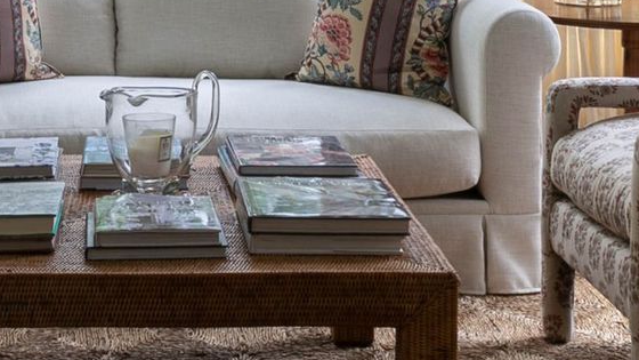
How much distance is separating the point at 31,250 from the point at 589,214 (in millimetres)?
1249

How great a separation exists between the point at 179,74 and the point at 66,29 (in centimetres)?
35

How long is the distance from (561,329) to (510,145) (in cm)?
52

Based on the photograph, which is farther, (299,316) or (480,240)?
(480,240)

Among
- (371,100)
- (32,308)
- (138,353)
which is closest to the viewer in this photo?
(32,308)

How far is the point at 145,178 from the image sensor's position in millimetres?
2395

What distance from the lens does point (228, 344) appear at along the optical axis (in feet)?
10.1

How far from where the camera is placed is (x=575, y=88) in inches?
123

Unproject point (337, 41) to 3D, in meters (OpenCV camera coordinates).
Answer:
(0.05, -0.38, 3.80)

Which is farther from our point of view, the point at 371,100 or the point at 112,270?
the point at 371,100

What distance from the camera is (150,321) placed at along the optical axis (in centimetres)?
209

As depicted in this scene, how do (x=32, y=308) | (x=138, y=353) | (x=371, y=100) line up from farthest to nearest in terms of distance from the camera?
(x=371, y=100) → (x=138, y=353) → (x=32, y=308)

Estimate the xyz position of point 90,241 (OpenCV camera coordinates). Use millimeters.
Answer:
(-354, 97, 2146)

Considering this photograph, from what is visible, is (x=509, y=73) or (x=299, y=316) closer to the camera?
(x=299, y=316)

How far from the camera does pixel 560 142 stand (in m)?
3.12

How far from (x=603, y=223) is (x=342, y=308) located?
0.90 m

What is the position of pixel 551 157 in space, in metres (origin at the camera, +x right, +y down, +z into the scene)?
(0.50, -0.05, 3.13)

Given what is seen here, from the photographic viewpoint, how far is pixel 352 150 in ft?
11.1

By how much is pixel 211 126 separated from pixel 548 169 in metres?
1.03

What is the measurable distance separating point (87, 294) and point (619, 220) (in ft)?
3.62

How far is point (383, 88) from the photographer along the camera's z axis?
12.3 ft

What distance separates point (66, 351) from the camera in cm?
299

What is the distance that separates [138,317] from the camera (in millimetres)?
2075
